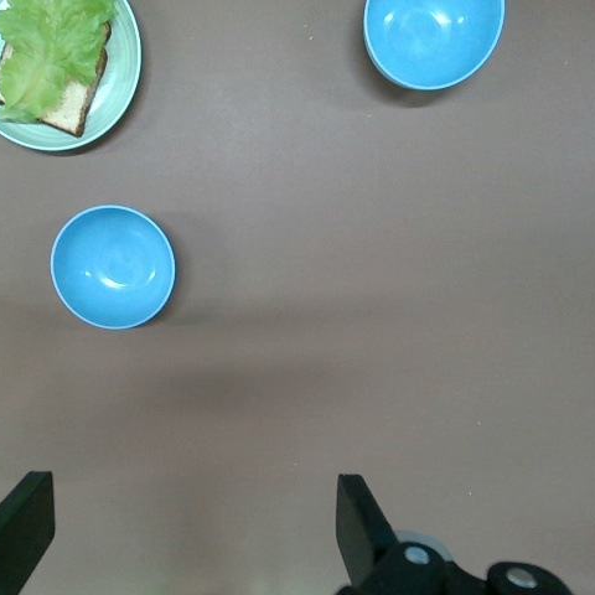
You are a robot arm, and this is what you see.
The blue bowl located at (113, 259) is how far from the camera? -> 55.8 centimetres
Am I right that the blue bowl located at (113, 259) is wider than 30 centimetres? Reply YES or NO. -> NO
